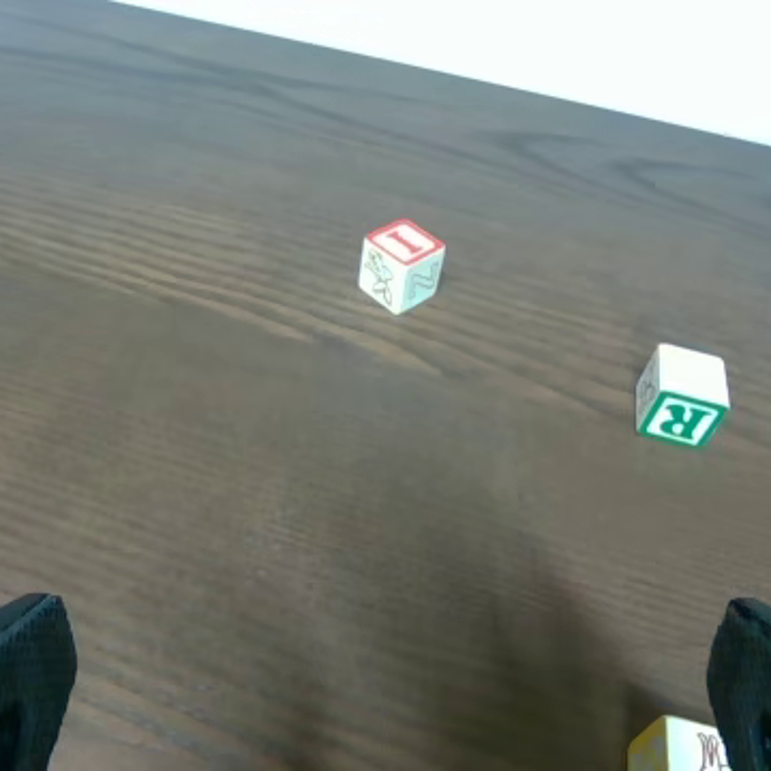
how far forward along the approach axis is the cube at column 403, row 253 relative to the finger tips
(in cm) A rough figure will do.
26

